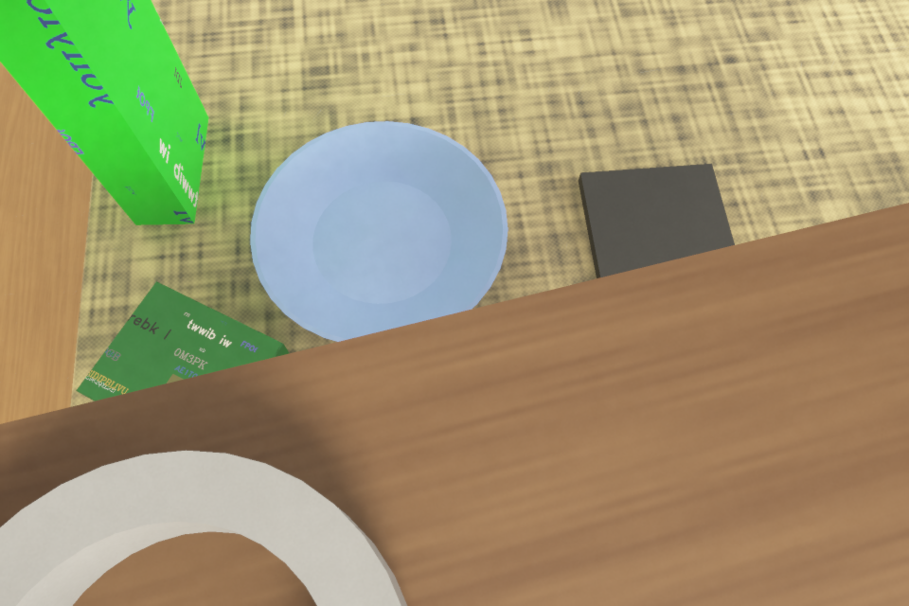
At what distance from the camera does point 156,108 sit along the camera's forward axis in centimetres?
38.8

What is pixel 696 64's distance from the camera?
0.50 meters

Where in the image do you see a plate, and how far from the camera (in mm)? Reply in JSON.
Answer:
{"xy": [378, 230], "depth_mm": 440}

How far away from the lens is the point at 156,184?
40.1 centimetres

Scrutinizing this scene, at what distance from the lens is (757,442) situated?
184 mm

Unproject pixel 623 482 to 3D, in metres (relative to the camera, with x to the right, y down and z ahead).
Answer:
(0.044, 0.047, 0.179)

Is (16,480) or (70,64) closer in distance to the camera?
(16,480)

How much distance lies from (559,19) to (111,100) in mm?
327

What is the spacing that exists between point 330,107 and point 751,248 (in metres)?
0.35

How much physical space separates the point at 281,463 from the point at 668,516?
0.331ft

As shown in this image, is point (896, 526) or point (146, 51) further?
point (146, 51)

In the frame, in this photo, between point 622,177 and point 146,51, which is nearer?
point 146,51

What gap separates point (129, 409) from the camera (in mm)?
185

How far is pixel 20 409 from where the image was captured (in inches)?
44.49

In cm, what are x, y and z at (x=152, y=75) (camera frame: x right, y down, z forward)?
(-16.8, -12.7, 38.4)

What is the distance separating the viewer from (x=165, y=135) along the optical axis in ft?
1.31

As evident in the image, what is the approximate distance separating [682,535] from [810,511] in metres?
0.03

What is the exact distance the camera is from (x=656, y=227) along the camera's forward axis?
437 millimetres
